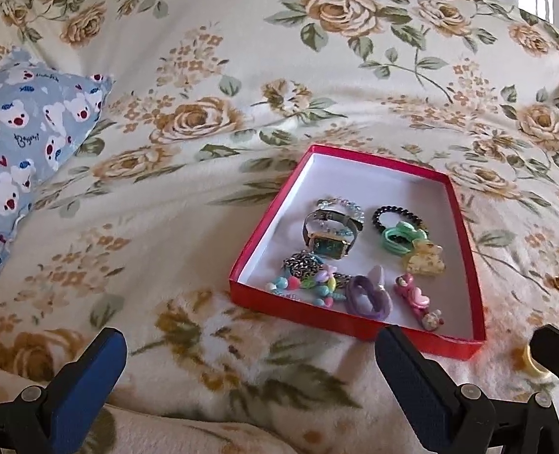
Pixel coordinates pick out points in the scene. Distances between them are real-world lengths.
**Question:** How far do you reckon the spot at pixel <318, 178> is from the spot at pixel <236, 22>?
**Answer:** 15.4 inches

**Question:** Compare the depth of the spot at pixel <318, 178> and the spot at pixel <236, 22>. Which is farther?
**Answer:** The spot at pixel <236, 22>

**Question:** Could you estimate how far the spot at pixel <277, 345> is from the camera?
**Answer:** 8.5 inches

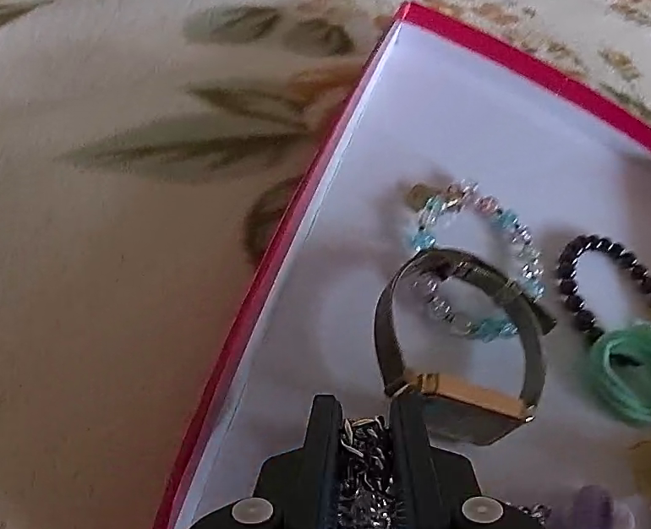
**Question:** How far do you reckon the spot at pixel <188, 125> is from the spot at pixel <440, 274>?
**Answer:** 4.4 inches

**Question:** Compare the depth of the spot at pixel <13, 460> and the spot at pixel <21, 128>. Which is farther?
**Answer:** The spot at pixel <21, 128>

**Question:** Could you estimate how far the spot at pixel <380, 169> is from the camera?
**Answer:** 8.1 inches

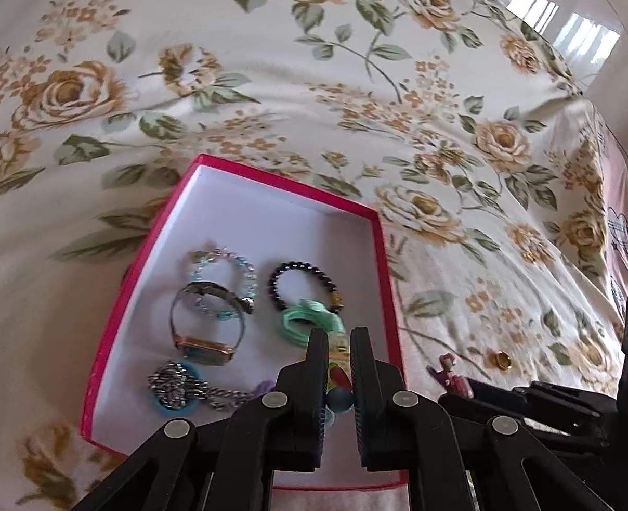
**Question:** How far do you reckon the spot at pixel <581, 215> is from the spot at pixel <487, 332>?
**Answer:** 22.7 inches

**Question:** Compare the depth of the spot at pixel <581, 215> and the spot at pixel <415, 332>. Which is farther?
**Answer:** The spot at pixel <581, 215>

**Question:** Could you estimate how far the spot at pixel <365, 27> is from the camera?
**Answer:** 17.6 inches

